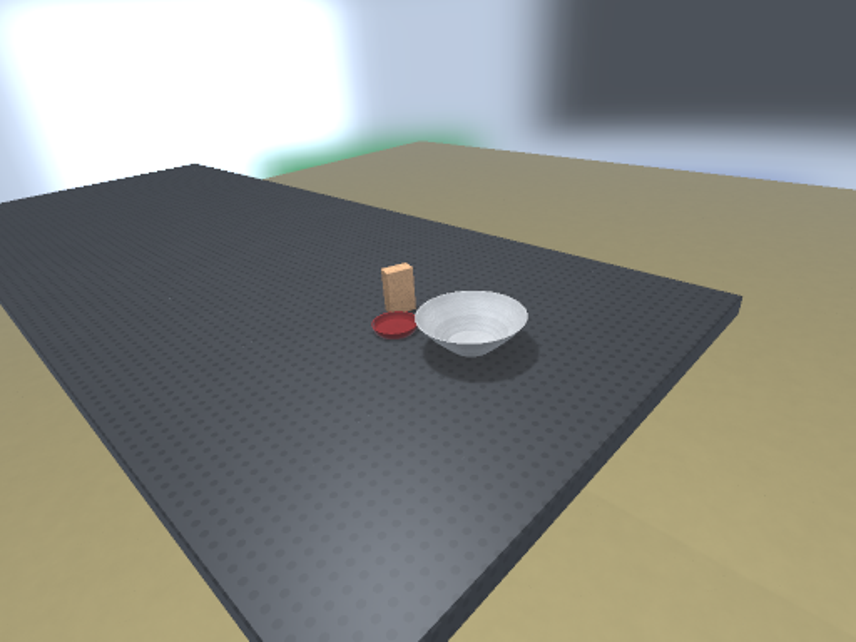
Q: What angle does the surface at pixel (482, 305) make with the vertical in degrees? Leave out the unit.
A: 42
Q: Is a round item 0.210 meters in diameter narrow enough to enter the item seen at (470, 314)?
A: nope
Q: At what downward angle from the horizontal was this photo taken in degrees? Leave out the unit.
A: 29
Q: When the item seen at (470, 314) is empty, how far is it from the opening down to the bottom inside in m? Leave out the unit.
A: 0.037
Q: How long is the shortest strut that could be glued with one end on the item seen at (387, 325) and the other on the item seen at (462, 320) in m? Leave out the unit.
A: 0.028
